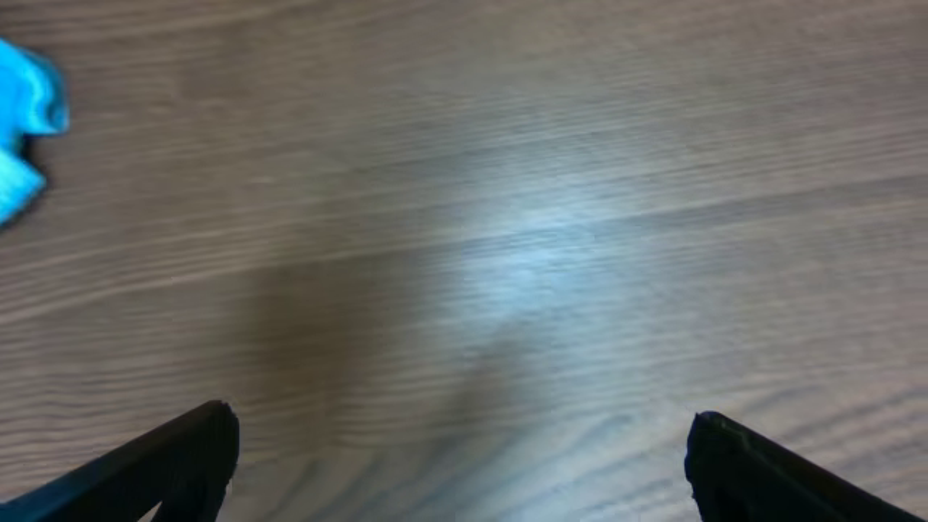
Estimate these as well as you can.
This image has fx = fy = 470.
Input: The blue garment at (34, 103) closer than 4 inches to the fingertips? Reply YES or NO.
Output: NO.
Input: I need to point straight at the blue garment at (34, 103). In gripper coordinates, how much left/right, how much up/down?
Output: 7.4 inches to the left, 1.8 inches up.
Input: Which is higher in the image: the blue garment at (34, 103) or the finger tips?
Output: The blue garment at (34, 103).
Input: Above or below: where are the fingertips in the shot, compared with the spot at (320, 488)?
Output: Above.
